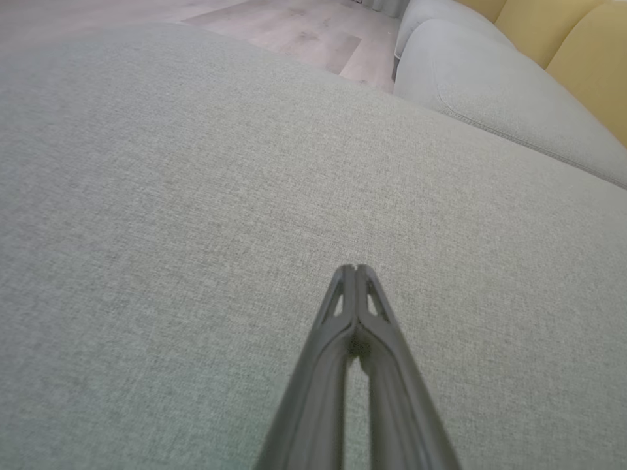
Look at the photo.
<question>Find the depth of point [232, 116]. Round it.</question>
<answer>10 inches</answer>
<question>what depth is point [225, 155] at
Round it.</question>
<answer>9 inches</answer>
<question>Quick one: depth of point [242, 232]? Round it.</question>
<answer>7 inches</answer>
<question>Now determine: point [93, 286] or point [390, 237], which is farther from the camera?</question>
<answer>point [390, 237]</answer>
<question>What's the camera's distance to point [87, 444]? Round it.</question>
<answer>5 inches</answer>
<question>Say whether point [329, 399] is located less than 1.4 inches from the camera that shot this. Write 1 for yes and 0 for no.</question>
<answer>0</answer>
